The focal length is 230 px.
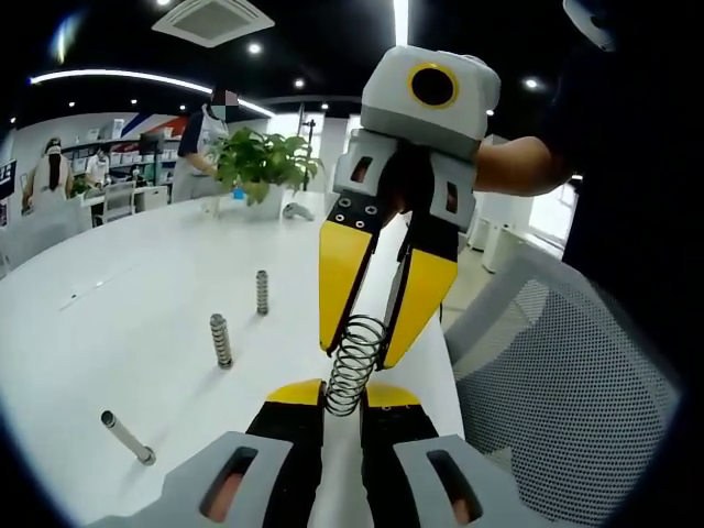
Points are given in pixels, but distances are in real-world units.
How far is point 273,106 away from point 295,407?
5819 mm

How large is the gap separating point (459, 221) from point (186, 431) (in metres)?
0.231

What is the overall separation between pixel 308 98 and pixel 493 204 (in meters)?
4.238

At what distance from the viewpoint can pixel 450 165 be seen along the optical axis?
0.121m

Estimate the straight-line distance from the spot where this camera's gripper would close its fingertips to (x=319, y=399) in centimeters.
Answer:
3.2

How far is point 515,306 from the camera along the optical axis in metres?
0.226

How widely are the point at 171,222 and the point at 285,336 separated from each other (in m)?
0.711

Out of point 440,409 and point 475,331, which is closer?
point 440,409

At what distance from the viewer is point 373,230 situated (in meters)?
0.093

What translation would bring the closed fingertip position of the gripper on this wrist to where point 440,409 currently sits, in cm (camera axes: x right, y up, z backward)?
(8.2, -6.9, -6.1)

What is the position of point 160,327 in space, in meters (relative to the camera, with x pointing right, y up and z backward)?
(-0.228, -0.066, -0.209)

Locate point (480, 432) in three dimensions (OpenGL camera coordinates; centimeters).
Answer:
(13.3, -16.2, -16.5)

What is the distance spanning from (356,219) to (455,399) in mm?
203

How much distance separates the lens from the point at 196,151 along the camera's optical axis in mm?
999

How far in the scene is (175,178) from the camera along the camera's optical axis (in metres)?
1.071

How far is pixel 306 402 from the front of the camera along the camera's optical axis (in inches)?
3.30

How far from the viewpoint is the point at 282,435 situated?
6.2 cm

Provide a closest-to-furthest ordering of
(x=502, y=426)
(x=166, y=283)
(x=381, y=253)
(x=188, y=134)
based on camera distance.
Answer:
1. (x=502, y=426)
2. (x=166, y=283)
3. (x=381, y=253)
4. (x=188, y=134)

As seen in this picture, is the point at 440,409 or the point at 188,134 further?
the point at 188,134

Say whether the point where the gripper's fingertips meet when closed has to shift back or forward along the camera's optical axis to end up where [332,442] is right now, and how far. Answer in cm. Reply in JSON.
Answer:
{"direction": "forward", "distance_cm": 2.6}

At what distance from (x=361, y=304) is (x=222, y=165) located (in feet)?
2.210

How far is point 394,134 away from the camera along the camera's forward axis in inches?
4.91

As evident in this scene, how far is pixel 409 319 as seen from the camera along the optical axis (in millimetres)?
79

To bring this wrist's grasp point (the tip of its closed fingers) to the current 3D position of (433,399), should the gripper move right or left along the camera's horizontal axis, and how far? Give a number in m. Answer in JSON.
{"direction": "right", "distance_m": 0.079}

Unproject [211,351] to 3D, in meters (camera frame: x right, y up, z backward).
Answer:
(-0.141, -0.082, -0.202)

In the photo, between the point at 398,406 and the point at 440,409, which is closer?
the point at 398,406

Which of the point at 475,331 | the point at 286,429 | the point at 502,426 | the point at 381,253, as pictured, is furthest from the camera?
the point at 381,253
